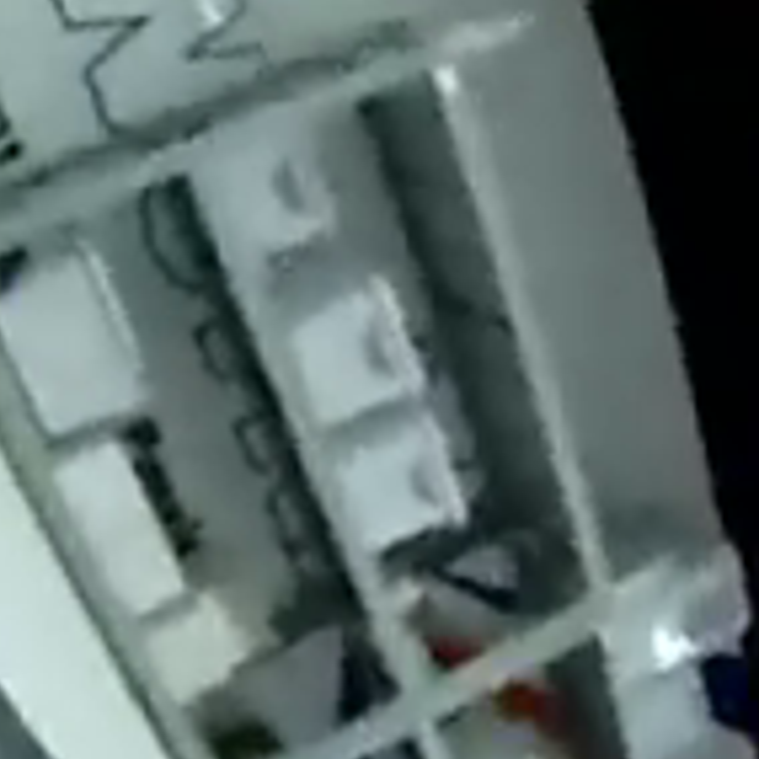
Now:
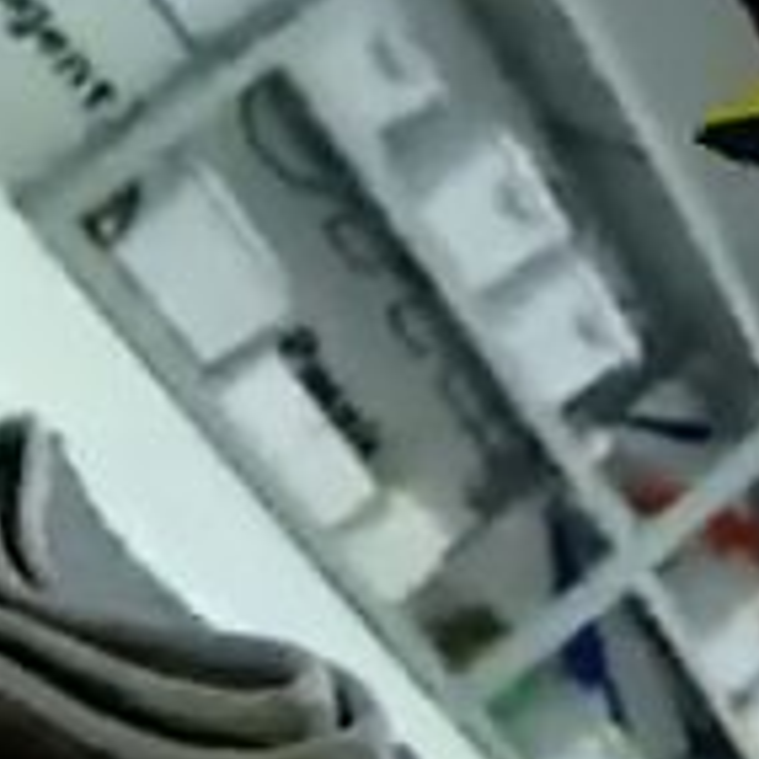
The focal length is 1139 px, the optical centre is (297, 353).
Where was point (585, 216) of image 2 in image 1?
[442, 376]
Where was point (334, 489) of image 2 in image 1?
[146, 580]
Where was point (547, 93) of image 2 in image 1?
[433, 253]
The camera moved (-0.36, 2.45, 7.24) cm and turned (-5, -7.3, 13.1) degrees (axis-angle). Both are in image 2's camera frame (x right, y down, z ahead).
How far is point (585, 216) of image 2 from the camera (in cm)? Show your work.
Match in image 1: (442, 376)
Lens distortion: too large to triangulate
Depth by eye ≈ 307.6 cm
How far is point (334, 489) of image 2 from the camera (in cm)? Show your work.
Match in image 1: (146, 580)
Lens distortion: small
Without the rotation = (146, 580) rotated by (5, 7.3, -13.1) degrees = (335, 489)
Shift in x = 335 - 334 = 1 px, too small to triangulate
Depth by eye ≈ 274.4 cm
